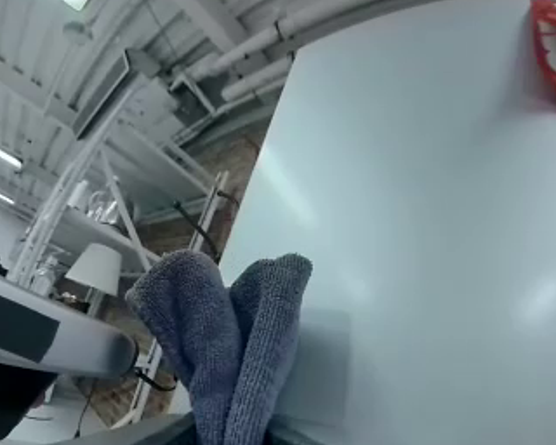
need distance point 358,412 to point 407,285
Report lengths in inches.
roughly 2 inches
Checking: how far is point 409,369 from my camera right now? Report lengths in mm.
roughly 90 millimeters
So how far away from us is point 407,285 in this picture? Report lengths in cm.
roughly 11 centimeters
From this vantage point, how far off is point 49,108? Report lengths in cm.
roughly 204 centimeters
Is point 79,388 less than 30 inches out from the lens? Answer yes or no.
no
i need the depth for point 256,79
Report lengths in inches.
roughly 54 inches
